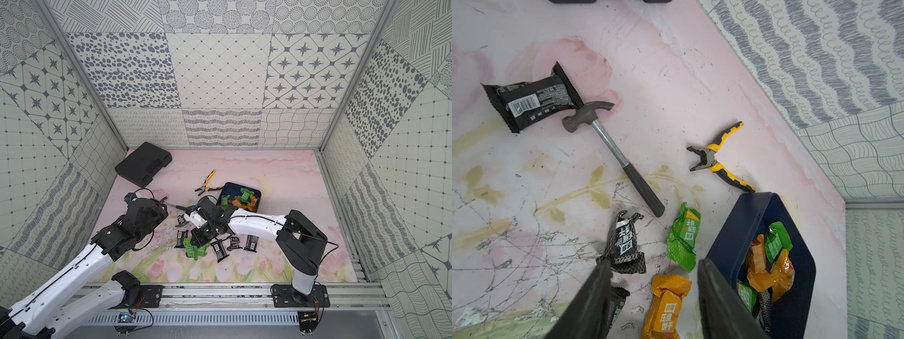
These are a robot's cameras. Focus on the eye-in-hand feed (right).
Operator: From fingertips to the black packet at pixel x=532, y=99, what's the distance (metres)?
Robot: 0.192 m.
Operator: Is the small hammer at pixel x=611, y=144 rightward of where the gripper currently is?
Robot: No.
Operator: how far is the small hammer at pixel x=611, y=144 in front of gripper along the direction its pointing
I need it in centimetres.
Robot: 17.1 cm.
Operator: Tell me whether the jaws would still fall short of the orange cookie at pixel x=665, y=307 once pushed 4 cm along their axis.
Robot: Yes.
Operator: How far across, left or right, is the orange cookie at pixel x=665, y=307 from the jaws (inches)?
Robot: 0.5 in to the right.
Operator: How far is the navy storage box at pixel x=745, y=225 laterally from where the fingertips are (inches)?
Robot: 5.6 in to the right.
